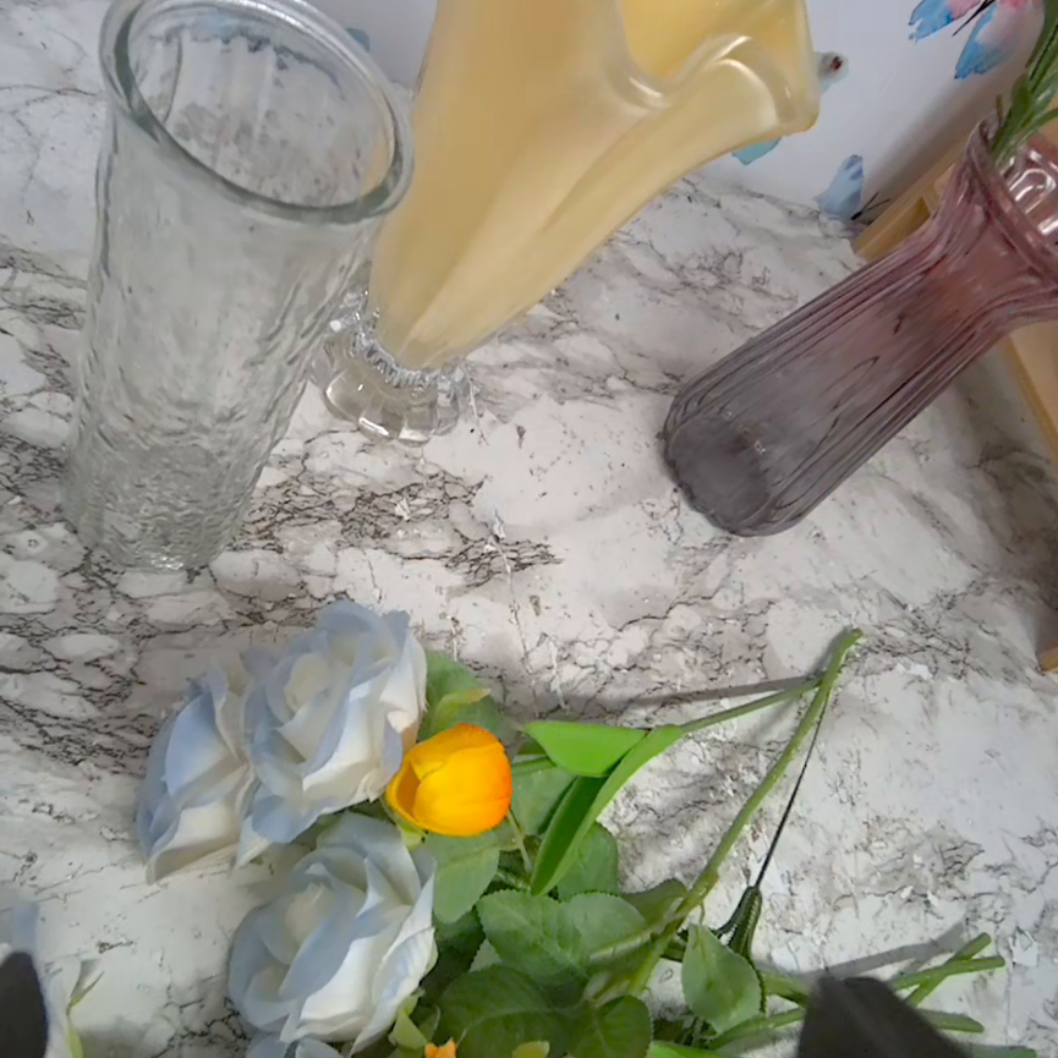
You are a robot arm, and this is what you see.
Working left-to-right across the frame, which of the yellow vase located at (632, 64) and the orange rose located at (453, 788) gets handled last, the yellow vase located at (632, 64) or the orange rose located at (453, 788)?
the yellow vase
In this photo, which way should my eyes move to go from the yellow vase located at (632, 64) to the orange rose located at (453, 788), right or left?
left
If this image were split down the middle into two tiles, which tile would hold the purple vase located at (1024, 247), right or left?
right
